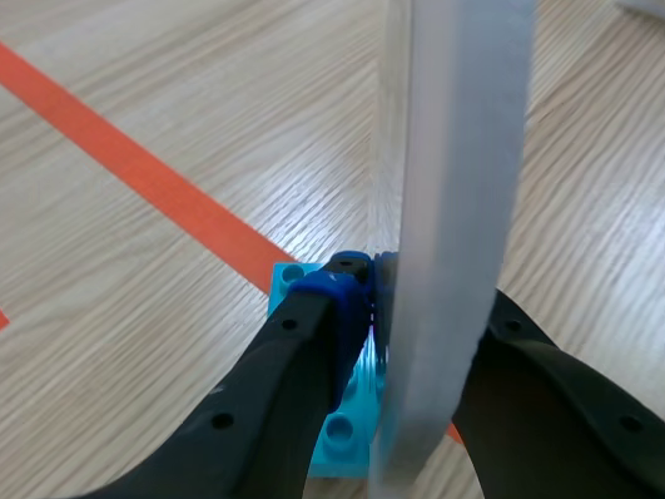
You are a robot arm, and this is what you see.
How much farther the spot at pixel [303, 26] is than the spot at pixel [663, 495] from the camera: 25 cm.
Between the spot at pixel [601, 19] and the spot at pixel [179, 59], the more distant from the lens is the spot at pixel [601, 19].
The distance between the lens and the spot at pixel [450, 478] is 16 cm.
The spot at pixel [114, 166] is at a depth of 23 cm.
The distance separating the spot at pixel [663, 495] and the spot at pixel [249, 188] is roughly 19 cm.
